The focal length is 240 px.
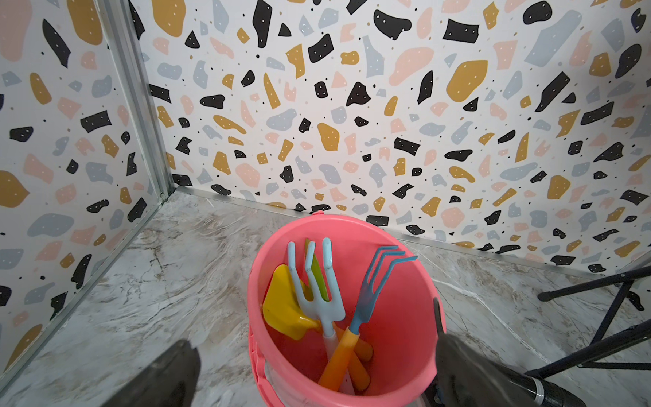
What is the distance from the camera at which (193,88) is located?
46.1cm

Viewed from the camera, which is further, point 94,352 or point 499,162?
point 499,162

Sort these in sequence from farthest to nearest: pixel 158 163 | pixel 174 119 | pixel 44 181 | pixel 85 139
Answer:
1. pixel 158 163
2. pixel 174 119
3. pixel 85 139
4. pixel 44 181

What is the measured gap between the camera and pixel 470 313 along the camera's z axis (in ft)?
1.57

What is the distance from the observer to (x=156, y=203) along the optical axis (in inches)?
22.64

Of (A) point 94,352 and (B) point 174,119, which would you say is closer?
(A) point 94,352

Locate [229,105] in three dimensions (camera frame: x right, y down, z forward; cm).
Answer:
(-18.7, -17.7, 47.6)

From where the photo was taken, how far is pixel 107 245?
45.6cm

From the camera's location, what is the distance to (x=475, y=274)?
55.7cm

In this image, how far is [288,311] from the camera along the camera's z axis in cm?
31.4

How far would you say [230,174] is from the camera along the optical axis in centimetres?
57.0

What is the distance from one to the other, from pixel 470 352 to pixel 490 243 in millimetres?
670

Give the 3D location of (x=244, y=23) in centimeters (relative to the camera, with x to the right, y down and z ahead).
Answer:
(-13.1, -27.1, 39.8)

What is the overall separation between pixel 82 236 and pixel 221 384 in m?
0.34

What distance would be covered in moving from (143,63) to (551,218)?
35.49 inches

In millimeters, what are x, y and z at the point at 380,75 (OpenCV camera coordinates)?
(94, -206, 435)

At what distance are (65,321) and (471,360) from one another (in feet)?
1.66

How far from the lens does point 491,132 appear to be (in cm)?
47.9

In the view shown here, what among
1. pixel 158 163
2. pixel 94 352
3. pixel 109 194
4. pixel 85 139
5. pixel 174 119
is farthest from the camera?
pixel 158 163

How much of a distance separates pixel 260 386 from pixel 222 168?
439 millimetres

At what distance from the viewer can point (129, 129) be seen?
1.528 feet

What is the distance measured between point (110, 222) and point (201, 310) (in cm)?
26.0

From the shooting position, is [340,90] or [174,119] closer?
[340,90]
